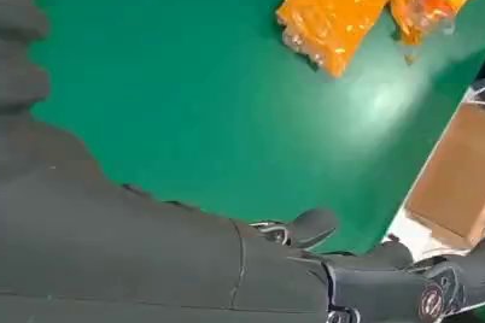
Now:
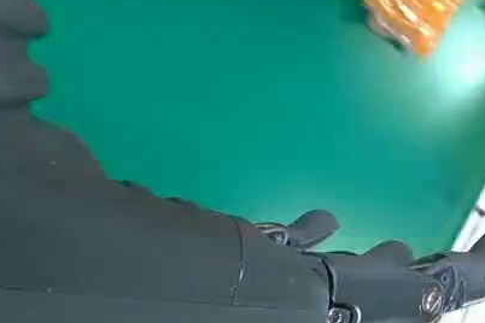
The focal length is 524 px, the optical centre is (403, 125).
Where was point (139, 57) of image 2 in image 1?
[51, 44]
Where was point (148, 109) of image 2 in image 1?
[57, 96]
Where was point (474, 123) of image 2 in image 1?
[386, 147]
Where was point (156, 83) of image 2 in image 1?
[66, 72]
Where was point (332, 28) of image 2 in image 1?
[247, 39]
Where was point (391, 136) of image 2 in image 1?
[303, 151]
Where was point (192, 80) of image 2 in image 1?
[104, 73]
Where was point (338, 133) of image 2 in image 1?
[250, 142]
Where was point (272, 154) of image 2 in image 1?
[181, 156]
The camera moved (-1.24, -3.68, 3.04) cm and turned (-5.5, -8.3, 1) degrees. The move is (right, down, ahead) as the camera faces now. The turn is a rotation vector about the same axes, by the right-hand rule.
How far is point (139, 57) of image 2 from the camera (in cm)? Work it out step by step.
In image 1: (51, 44)
Lens distortion: small
Without the rotation = (51, 44) rotated by (5.5, 8.3, -1) degrees = (145, 5)
Parallax in y = 5 − 57 = -52 px
Pixels from centre = 5 − 125 = -120 px
Depth = (focal length × move down − pixels from centre × move ahead) / parallax = (524 × (-3.68) − (-120) × 3.04) / (-52) = (-1928.32 − (-364.8)) / (-52) = -1563.52 / (-52) = 30.1 cm
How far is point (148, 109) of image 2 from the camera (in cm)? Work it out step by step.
In image 1: (57, 96)
Lens distortion: small
Without the rotation = (57, 96) rotated by (5.5, 8.3, -1) degrees = (154, 54)
Parallax in y = 54 − 109 = -55 px
Pixels from centre = 54 − 125 = -71 px
Depth = (focal length × move down − pixels from centre × move ahead) / parallax = (524 × (-3.68) − (-71) × 3.04) / (-55) = (-1928.32 − (-215.84)) / (-55) = -1712.48 / (-55) = 31.1 cm
